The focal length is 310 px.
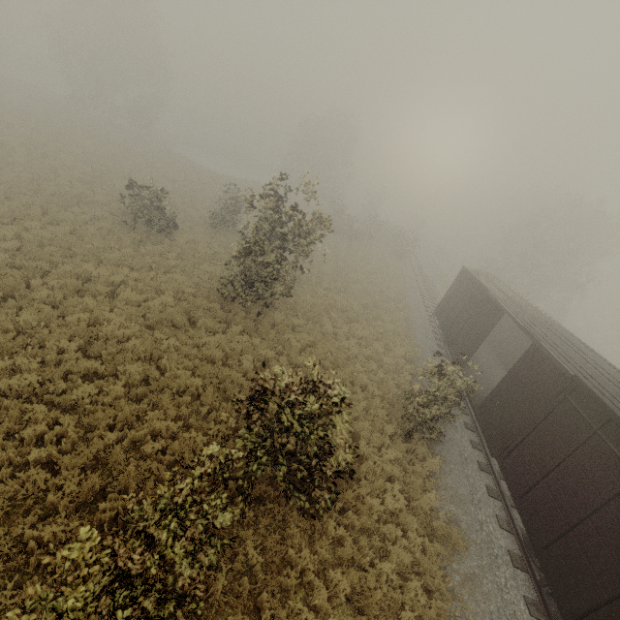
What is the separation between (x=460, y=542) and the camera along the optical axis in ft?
26.3

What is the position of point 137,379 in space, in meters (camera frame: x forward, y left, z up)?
(9.16, 5.11, -2.05)

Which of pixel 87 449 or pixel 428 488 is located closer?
pixel 87 449

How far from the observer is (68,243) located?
14.3 m

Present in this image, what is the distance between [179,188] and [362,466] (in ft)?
98.0

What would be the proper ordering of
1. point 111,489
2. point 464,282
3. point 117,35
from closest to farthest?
point 111,489, point 464,282, point 117,35

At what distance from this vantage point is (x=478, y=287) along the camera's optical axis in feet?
55.4

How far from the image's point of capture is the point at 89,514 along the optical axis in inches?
252

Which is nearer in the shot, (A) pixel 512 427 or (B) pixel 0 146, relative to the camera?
(A) pixel 512 427

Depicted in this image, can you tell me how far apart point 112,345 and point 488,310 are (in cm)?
1570

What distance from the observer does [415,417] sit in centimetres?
1201

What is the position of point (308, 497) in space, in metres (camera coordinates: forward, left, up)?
(8.32, 0.04, -5.03)

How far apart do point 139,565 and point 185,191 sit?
30849 millimetres

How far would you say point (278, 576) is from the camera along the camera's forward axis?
6527 millimetres

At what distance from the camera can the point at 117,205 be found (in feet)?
64.6

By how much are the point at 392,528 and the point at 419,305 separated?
20187mm

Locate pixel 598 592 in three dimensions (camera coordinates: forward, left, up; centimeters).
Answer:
(601, -559, -548)

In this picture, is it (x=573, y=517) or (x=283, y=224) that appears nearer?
(x=573, y=517)

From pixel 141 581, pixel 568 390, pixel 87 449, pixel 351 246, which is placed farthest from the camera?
pixel 351 246

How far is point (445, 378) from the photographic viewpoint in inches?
436

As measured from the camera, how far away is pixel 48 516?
6.12 m

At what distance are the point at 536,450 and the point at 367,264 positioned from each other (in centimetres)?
2409
